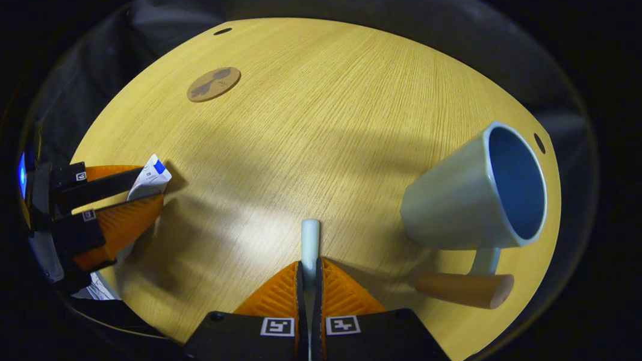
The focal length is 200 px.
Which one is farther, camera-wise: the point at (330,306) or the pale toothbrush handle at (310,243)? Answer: The pale toothbrush handle at (310,243) is the more distant one.
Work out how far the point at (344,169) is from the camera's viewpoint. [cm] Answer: It's roughly 17.2 centimetres from the lens.
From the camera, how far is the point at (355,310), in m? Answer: Approximately 0.075 metres.
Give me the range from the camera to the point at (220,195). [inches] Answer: The depth is 6.3 inches.
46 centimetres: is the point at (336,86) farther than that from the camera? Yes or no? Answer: No.
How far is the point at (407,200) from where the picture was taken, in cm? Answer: It's roughly 15.0 centimetres from the lens.
